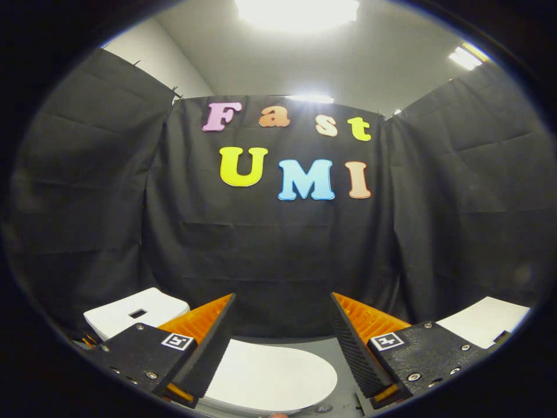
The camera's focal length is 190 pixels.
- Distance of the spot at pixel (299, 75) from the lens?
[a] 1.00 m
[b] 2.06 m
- [b] 2.06 m
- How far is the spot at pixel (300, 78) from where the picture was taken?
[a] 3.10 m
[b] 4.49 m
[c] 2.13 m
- [c] 2.13 m
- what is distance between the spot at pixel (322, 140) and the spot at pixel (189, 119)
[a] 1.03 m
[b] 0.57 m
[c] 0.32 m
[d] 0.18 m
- [a] 1.03 m
